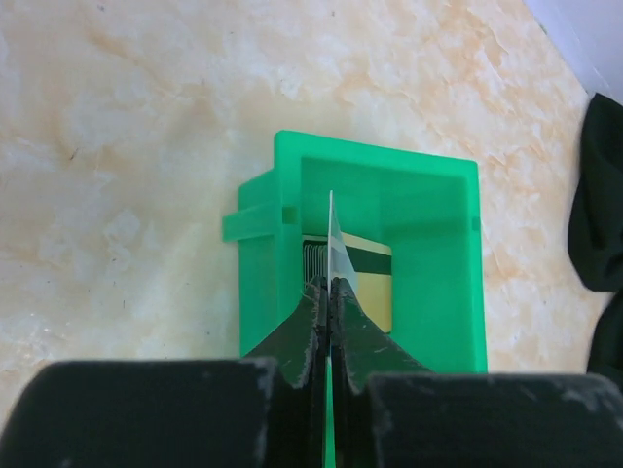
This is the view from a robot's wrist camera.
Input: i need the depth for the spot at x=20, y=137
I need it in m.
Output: Roughly 0.194 m.
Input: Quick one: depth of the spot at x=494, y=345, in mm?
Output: About 340 mm from the camera.
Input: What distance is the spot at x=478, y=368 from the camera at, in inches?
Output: Approximately 8.3 in.
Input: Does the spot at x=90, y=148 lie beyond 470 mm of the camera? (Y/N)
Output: N
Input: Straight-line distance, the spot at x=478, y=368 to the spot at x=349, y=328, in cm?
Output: Around 14.5 cm.
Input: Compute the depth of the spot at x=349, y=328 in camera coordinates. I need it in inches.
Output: About 3.8 in from the camera.
